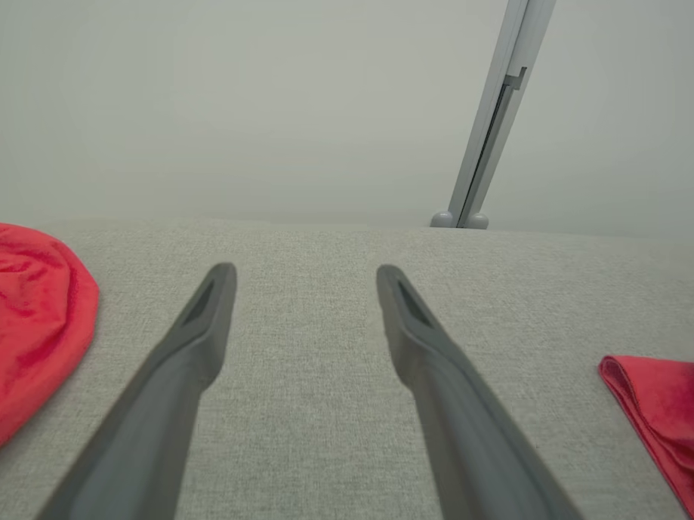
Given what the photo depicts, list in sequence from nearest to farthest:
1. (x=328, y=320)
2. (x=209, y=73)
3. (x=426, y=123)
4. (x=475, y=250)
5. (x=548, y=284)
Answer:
(x=328, y=320) < (x=548, y=284) < (x=475, y=250) < (x=209, y=73) < (x=426, y=123)

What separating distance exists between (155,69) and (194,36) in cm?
8.3

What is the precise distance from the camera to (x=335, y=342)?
0.819 feet

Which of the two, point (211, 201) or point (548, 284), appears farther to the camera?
point (211, 201)

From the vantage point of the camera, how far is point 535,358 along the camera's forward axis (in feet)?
0.842

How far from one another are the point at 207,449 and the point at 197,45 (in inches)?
22.10

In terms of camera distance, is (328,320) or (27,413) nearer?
(27,413)

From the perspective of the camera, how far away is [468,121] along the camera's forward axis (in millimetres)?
629

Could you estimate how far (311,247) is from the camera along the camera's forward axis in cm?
35.1

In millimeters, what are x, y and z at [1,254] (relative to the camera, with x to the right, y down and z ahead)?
(-238, -3, 229)

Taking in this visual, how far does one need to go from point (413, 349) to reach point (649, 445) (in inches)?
8.52

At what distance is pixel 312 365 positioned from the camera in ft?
0.760

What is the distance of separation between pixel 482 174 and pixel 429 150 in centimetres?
11.6

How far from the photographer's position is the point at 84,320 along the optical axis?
231mm

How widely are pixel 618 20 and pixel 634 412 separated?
602 mm

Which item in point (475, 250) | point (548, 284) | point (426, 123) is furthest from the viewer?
point (426, 123)

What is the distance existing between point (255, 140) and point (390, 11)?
28.3 cm

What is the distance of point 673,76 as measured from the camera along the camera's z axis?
1.980 feet

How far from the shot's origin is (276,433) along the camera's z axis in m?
0.194

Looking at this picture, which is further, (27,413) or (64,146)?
(64,146)

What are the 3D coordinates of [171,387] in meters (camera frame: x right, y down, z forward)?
(-0.033, 0.024, 0.067)

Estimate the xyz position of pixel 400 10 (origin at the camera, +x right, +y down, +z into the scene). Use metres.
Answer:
(0.077, -0.361, 0.523)

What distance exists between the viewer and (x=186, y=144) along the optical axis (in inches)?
23.91
